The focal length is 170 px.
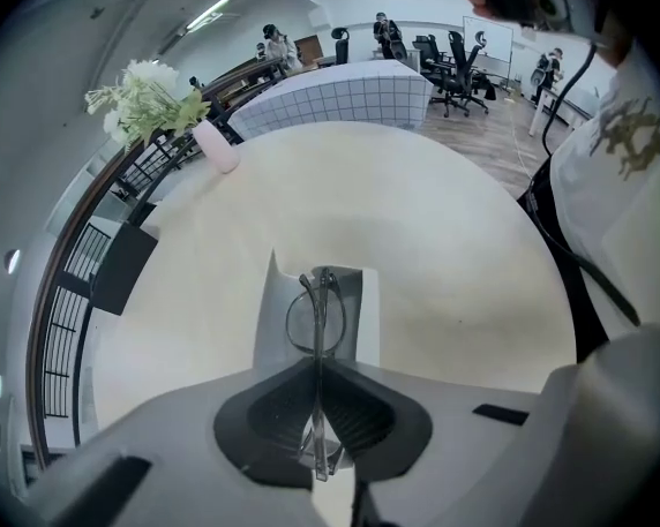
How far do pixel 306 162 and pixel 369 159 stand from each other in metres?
0.112

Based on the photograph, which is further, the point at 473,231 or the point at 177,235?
the point at 177,235

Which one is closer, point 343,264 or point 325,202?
point 343,264

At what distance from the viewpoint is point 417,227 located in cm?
19.4

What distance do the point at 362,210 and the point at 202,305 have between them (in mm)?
241

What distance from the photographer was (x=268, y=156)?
333 mm

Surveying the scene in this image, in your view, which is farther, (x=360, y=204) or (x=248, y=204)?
(x=248, y=204)

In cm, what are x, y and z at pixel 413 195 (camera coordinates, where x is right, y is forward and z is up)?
(11.3, 21.7, 9.2)

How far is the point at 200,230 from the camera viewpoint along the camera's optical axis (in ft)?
0.844

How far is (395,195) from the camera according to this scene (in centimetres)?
22.2

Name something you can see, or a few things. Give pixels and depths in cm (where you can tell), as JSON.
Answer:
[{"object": "open pale glasses case", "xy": [280, 332]}, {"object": "round beige table", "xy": [430, 235], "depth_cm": 18.7}]

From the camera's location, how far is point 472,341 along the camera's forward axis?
0.131 m

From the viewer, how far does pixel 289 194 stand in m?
0.255

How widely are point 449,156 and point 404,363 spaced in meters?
0.329

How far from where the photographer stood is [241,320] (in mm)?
172

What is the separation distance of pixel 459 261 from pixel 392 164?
0.596 ft

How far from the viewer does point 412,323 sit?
15.0cm

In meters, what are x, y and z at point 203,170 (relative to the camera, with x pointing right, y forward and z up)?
(-0.352, 0.392, 0.273)
